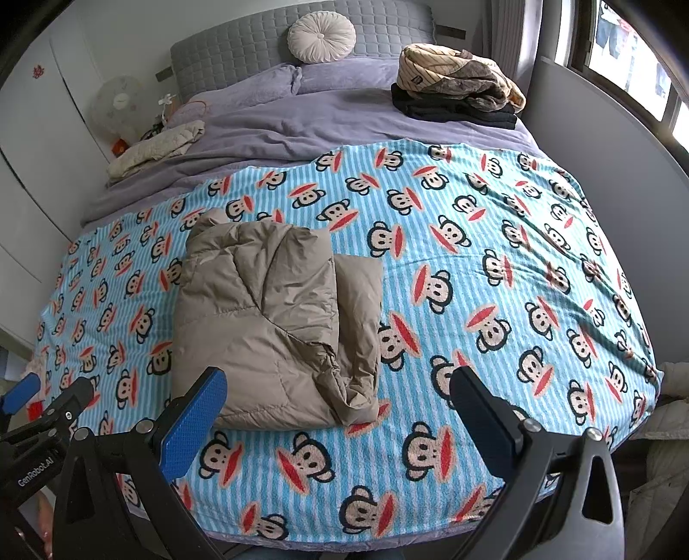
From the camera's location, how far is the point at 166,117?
3.886ft

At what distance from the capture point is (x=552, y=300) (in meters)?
0.37

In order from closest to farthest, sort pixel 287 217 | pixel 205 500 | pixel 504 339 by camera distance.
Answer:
pixel 205 500, pixel 504 339, pixel 287 217

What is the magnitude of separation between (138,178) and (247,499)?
1022 millimetres

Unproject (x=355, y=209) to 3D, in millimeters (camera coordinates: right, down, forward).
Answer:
(35, -170, 511)

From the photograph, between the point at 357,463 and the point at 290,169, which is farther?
the point at 290,169

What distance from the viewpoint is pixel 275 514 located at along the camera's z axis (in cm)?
24.1

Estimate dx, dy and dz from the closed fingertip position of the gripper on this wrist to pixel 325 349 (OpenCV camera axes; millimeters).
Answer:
(-15, 26, 163)

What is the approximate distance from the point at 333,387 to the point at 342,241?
285mm

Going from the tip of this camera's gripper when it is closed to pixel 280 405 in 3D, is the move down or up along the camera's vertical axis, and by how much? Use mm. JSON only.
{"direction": "down", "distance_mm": 79}

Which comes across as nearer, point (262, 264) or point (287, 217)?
point (262, 264)

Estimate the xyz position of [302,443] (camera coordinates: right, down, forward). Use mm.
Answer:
(-47, 200, 311)

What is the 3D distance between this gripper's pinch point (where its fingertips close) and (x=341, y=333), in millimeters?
191

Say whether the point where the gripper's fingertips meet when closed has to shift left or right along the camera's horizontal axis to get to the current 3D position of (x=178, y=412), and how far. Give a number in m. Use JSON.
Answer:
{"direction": "left", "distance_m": 0.059}

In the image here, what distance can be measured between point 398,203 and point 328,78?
1017mm

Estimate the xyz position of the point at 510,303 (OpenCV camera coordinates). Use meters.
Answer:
(0.298, 0.016, 0.386)

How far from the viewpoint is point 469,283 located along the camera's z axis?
0.41 metres

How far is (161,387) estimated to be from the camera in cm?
36.5

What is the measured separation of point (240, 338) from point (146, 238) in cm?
53.1

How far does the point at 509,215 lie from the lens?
0.48 m

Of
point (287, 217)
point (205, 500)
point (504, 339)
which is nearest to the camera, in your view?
point (205, 500)

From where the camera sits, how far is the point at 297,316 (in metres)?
0.30

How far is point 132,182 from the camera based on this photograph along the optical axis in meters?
0.69

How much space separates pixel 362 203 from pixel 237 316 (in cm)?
34.6

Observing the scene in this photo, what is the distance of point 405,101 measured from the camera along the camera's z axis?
2.280ft

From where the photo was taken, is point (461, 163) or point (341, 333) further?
point (461, 163)

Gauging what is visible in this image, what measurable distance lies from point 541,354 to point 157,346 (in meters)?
0.69
